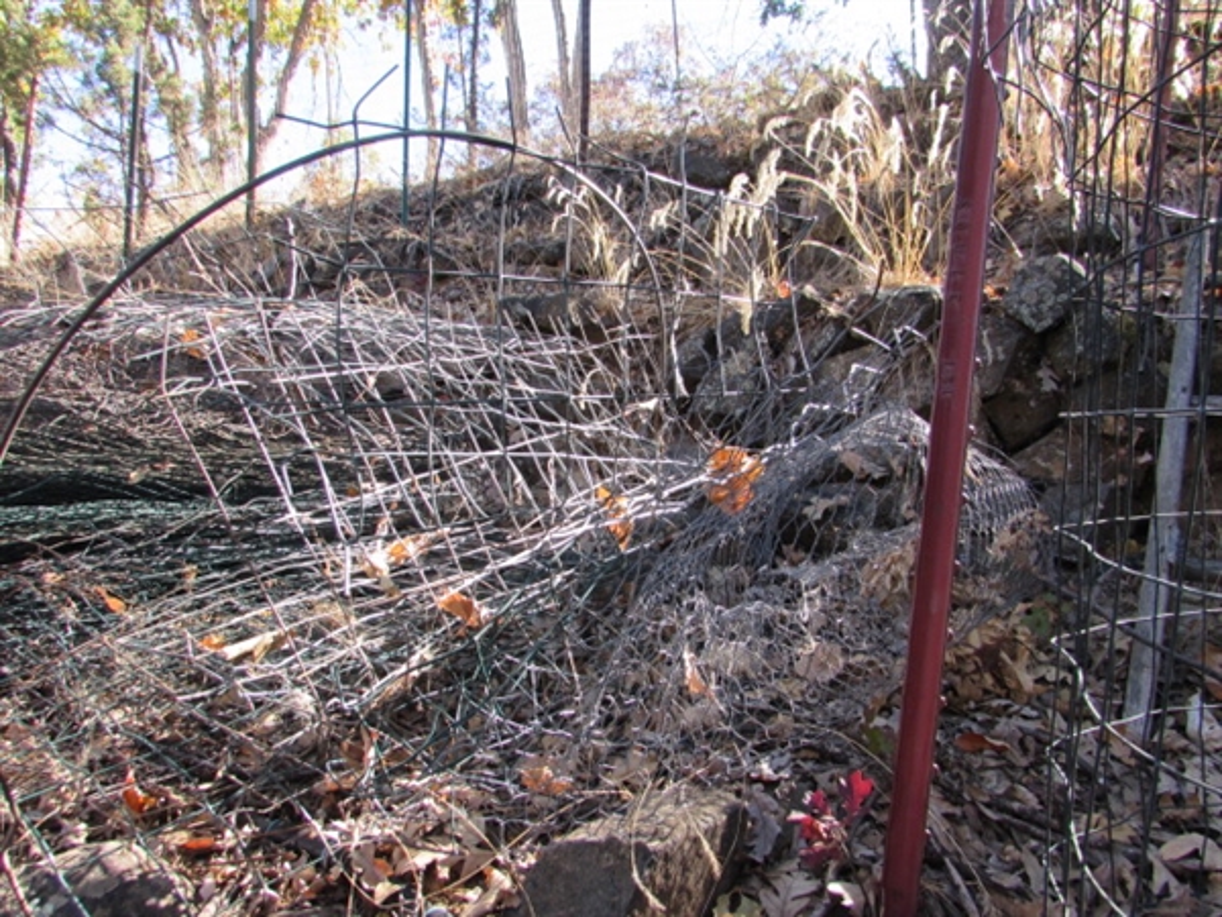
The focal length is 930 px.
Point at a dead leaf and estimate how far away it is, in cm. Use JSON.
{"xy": [253, 646], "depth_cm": 137.3}
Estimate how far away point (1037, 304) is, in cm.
177.2
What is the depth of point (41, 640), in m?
1.444
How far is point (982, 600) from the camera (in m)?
1.380
